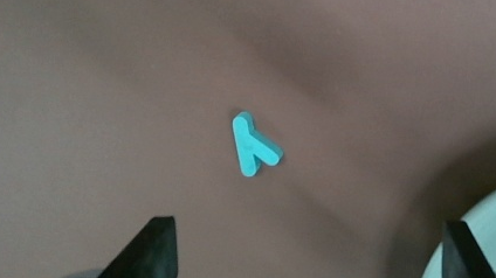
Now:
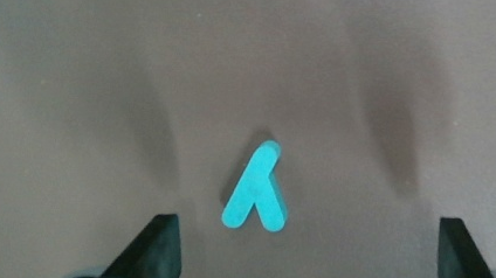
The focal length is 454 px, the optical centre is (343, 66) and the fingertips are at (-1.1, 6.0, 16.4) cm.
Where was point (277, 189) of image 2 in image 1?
[263, 139]
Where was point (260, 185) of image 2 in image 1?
[250, 142]
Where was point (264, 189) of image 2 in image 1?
[254, 144]
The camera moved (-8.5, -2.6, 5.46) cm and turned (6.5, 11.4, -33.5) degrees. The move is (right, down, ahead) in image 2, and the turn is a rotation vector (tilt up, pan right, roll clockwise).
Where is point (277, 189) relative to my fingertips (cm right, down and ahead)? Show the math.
Same point in image 1: (263, 139)
Lens distortion: small
With the camera's turn undone = (263, 139) rotated by (-6.5, -11.4, 33.5) degrees = (122, 108)
Shift in x = 122 - 277 = -155 px
Pixels from centre = 122 - 343 = -221 px
Depth = (focal length * move right - pixels from centre * move ahead) / shift = (454 * (-8.5) - (-221) * 5.46) / (-155) = (-3859 - (-1206.66)) / (-155) = -2652.34 / (-155) = 17.1 cm
Right of the camera = (x - centre x) * depth / focal length = (277 - 343) * 17.1 / 454 = -2.5 cm
Down from the camera = (y - centre y) * depth / focal length = (189 - 66) * 17.1 / 454 = 4.6 cm
From the fingertips = (right, down, depth) - fingertips = (-2.5, 4.6, 17.1) - (-1.1, 6.0, 16.4) = (-1.4, -1.4, 0.7) cm
Would the fingertips close on that exact spot? maybe
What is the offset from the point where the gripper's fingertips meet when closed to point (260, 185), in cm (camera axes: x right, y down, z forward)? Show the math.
Same point in image 1: (250, 142)
Lens distortion: small
With the camera's turn undone = (250, 142) rotated by (-6.5, -11.4, 33.5) degrees = (108, 103)
Shift in x = 108 - 260 = -152 px
Pixels from centre = 108 - 343 = -235 px
Depth = (focal length * move right - pixels from centre * move ahead) / shift = (454 * (-8.5) - (-235) * 5.46) / (-152) = (-3859 - (-1283.1)) / (-152) = -2575.9 / (-152) = 16.9 cm
Right of the camera = (x - centre x) * depth / focal length = (260 - 343) * 16.9 / 454 = -3.1 cm
Down from the camera = (y - centre y) * depth / focal length = (185 - 66) * 16.9 / 454 = 4.4 cm
From the fingertips = (right, down, depth) - fingertips = (-3.1, 4.4, 16.9) - (-1.1, 6.0, 16.4) = (-2.0, -1.6, 0.5) cm
Would the fingertips close on that exact spot? maybe
